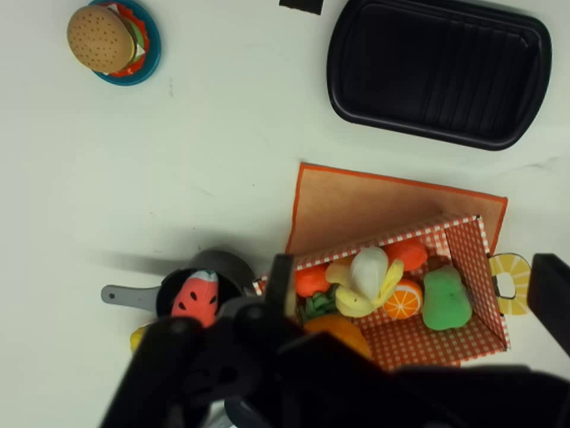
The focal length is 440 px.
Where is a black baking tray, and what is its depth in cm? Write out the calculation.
Pixel: (437, 73)
Edge pixels: (329, 46), (546, 90)
Apparent span = sqrt((546 - 329)^2 + (90 - 46)^2) = 221 px
Real span: about 26.1 cm
Distance = focal length * real span / apparent span = 440 * 26.1 / 221 = 52.0 cm
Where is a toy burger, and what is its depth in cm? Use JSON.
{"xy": [113, 34], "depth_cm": 46.4}
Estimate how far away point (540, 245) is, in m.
0.598
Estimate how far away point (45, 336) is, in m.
0.644
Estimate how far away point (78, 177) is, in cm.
57.3
